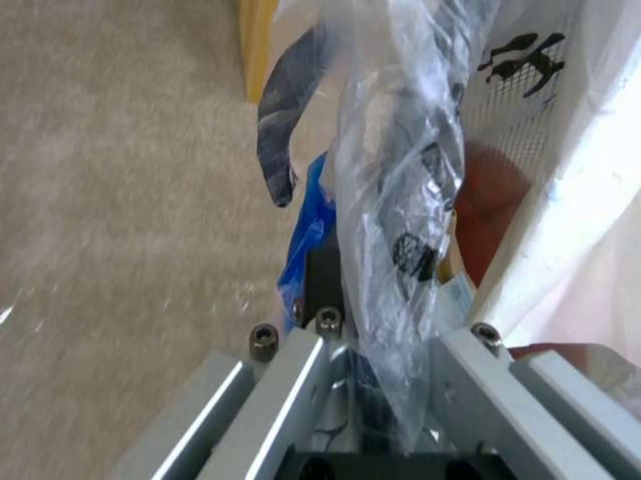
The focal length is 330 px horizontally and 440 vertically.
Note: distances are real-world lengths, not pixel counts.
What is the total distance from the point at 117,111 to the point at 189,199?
0.168 meters

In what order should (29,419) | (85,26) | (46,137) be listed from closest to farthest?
(29,419), (46,137), (85,26)

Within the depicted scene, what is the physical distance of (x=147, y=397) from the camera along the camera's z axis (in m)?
0.397

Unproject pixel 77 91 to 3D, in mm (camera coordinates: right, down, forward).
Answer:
(-389, -180, 519)

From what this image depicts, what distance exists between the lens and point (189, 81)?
1.965 ft

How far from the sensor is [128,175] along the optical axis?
49.5 centimetres

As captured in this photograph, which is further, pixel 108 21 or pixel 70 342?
pixel 108 21

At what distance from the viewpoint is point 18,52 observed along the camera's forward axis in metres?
0.511

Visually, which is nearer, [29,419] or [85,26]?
[29,419]

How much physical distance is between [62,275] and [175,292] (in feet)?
0.449

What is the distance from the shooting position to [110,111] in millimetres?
525

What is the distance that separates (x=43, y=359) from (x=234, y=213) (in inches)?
10.81

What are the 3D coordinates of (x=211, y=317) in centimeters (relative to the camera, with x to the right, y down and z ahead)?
(-15.2, 8.1, 45.7)

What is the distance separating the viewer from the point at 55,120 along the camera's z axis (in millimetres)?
489

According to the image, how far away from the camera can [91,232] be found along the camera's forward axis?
44.7cm

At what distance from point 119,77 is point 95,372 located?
0.375 m

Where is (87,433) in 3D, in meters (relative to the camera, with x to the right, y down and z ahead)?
(-0.263, 0.165, 0.365)

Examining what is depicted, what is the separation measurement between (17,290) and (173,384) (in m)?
0.206

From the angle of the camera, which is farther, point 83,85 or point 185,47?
point 185,47

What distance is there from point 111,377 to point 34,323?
0.104m

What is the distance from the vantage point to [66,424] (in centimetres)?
36.2

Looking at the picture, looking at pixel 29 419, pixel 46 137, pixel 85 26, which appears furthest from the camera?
pixel 85 26

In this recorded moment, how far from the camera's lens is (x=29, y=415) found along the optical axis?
1.167 feet
